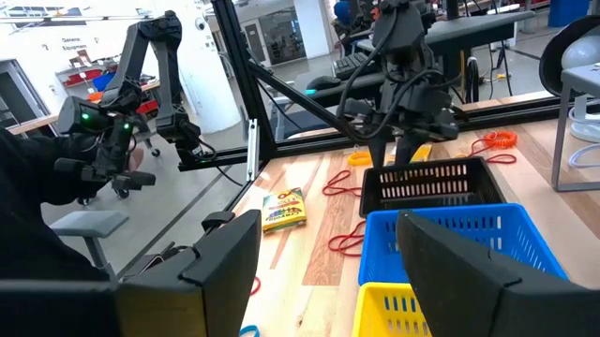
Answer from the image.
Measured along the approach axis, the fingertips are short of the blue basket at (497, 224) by 181 mm.
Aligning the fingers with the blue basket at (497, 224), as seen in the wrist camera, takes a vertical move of 109 mm down.
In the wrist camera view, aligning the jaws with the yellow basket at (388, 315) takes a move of 65 mm to the right and 152 mm down.
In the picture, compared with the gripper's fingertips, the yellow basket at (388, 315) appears lower.
